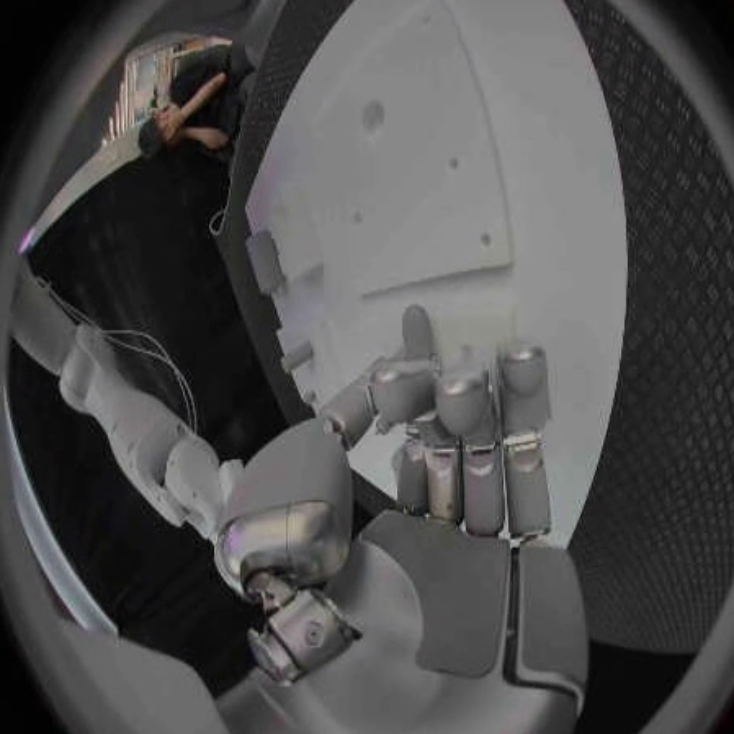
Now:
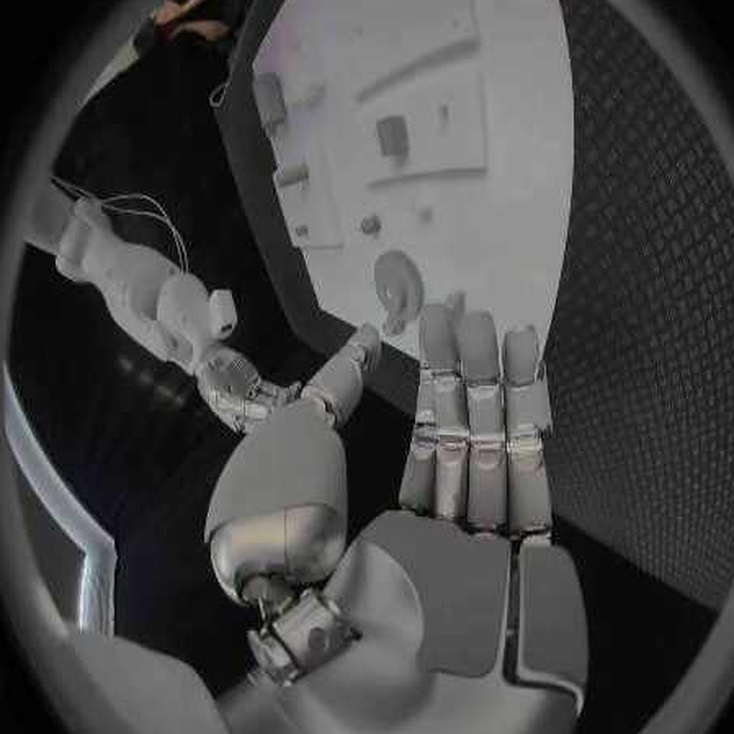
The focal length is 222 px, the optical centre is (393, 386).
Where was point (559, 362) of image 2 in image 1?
[581, 549]
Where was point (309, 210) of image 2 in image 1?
[318, 383]
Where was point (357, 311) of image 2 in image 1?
[374, 476]
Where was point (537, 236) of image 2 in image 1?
[565, 466]
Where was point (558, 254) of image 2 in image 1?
[585, 480]
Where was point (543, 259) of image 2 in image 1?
[570, 483]
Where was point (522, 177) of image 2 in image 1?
[555, 417]
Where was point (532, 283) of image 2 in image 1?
[557, 500]
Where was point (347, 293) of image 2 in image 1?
[362, 460]
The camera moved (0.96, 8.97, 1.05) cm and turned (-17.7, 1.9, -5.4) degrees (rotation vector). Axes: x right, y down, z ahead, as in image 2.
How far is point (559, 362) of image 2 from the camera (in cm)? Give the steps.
Same point in image 1: (581, 549)
Lens distortion: too large to triangulate
Estimated depth: about 14.0 cm
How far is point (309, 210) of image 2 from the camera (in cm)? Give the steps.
Same point in image 1: (318, 383)
Lens distortion: too large to triangulate
Estimated depth: about 23.8 cm
